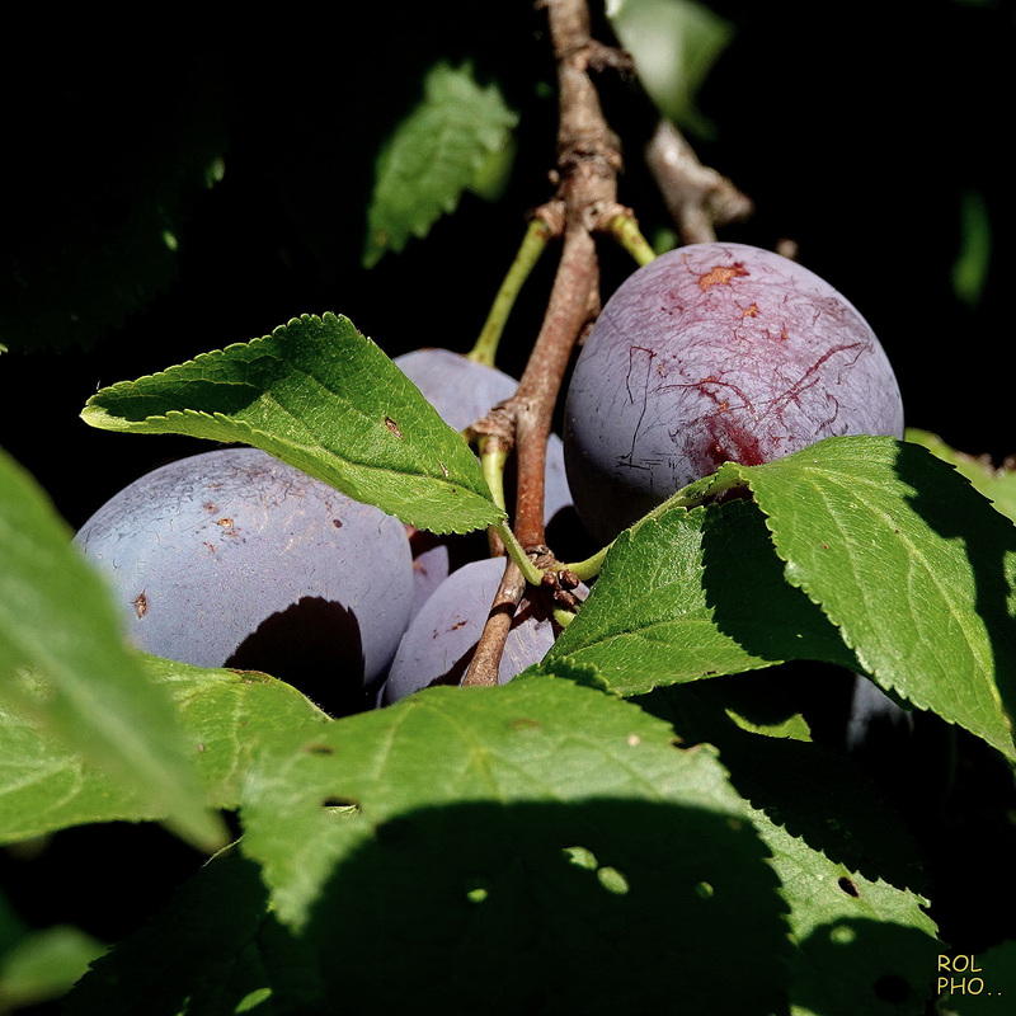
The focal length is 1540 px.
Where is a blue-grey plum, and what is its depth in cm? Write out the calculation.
Location: (258, 573)
Edges: (95, 514), (405, 626)
Span in pixels = √((405 − 95)² + (626 − 514)²) = 330 px
Actual span ≈ 3.7 cm
Depth = focal length × actual span ÷ span in pixels = 1540 × 3.7 ÷ 330 = 17.3 cm
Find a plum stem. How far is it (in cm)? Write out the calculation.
Location: (512, 288)
Edges: (476, 362), (545, 216)
Span in pixels = √((545 − 476)² + (362 − 216)²) = 161 px
Actual span ≈ 2.3 cm
Depth = focal length × actual span ÷ span in pixels = 1540 × 2.3 ÷ 161 = 22.0 cm
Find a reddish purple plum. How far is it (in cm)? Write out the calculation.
Location: (714, 377)
Edges: (564, 438), (864, 319)
Span in pixels = √((864 − 564)² + (438 − 319)²) = 323 px
Actual span ≈ 3.6 cm
Depth = focal length × actual span ÷ span in pixels = 1540 × 3.6 ÷ 323 = 17.2 cm
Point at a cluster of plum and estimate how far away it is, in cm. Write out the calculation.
Location: (608, 466)
Edges: (132, 638), (862, 320)
Span in pixels = √((862 − 132)² + (638 − 320)²) = 796 px
Actual span ≈ 9.0 cm
Depth = focal length × actual span ÷ span in pixels = 1540 × 9.0 ÷ 796 = 17.4 cm
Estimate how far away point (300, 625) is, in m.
0.170
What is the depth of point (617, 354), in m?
0.178
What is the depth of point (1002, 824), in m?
0.186
